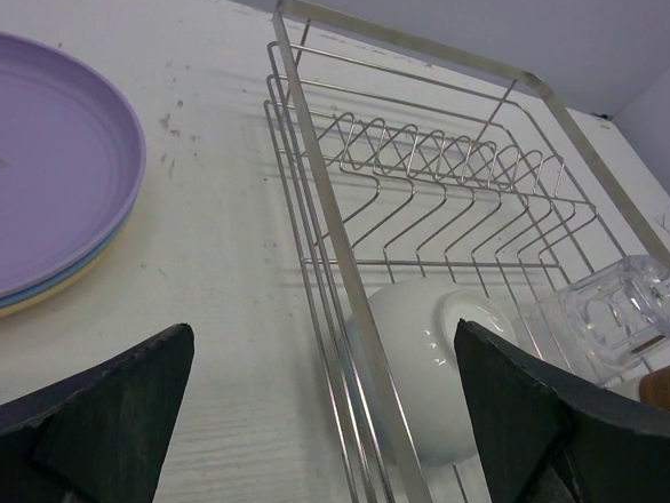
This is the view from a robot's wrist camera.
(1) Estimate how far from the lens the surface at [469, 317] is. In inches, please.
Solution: Depth: 9.9 inches.
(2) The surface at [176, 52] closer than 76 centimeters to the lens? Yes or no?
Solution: Yes
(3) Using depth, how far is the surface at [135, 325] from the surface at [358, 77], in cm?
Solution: They're about 40.1 centimeters apart.
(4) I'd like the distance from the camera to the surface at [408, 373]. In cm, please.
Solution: I'd say 23.3 centimeters.
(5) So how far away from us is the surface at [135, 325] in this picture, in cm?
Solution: The surface at [135, 325] sits about 26.9 centimeters away.
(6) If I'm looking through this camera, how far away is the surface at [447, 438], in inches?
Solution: The surface at [447, 438] sits about 9.2 inches away.
